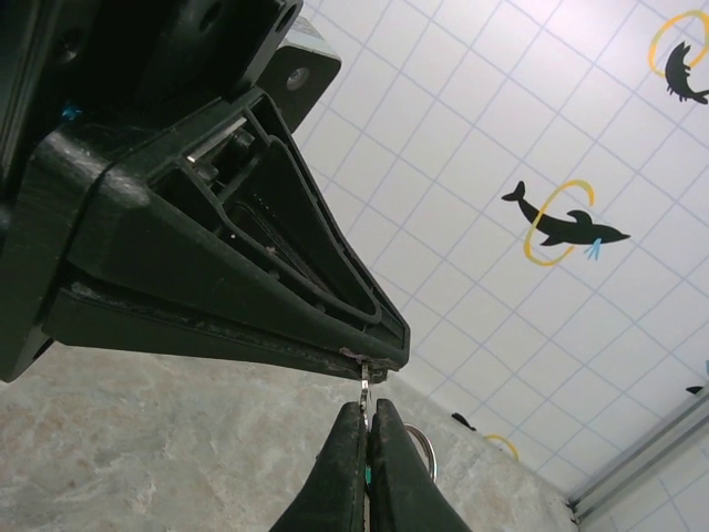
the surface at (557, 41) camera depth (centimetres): 55
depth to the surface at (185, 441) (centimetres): 38
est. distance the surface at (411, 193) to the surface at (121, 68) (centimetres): 58
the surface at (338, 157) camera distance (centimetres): 64
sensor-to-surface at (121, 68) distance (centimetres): 7
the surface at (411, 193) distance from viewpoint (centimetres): 63
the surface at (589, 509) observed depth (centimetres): 70
